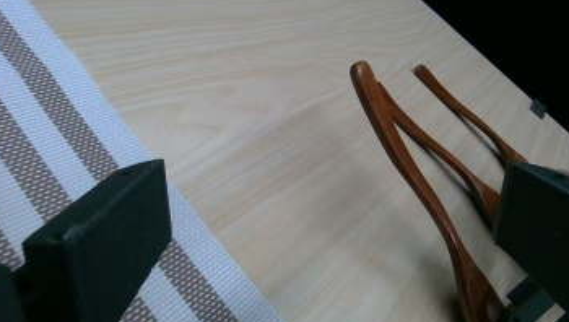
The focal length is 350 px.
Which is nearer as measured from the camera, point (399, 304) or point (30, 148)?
point (30, 148)

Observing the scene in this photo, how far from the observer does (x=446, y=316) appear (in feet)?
0.614

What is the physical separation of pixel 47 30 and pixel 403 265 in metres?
0.227

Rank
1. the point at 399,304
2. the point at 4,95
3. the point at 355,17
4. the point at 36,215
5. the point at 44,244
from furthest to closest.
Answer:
the point at 355,17, the point at 399,304, the point at 4,95, the point at 36,215, the point at 44,244

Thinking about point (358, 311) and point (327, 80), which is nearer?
point (358, 311)

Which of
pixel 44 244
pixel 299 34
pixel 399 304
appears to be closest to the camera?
pixel 44 244

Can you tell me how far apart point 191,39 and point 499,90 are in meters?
0.390

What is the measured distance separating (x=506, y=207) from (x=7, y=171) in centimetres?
17.0

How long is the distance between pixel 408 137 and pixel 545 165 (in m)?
0.198

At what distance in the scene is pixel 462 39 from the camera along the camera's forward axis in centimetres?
48.6

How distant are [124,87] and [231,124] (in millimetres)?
58

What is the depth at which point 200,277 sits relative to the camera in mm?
146

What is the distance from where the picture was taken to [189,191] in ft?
0.546

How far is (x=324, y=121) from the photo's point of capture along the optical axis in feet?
0.788

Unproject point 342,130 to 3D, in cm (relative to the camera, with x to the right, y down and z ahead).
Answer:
(4.0, -2.1, 24.3)

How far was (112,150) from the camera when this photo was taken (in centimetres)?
16.2

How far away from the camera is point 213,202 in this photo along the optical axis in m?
0.168

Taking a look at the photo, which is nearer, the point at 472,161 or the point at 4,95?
the point at 4,95

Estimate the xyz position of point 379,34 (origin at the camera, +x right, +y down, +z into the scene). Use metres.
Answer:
(0.102, -0.135, 0.368)

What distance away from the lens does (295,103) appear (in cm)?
23.8

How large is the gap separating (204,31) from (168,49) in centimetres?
3.6

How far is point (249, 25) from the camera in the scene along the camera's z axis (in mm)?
271

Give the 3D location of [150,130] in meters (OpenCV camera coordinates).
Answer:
(-0.066, -0.015, 0.176)
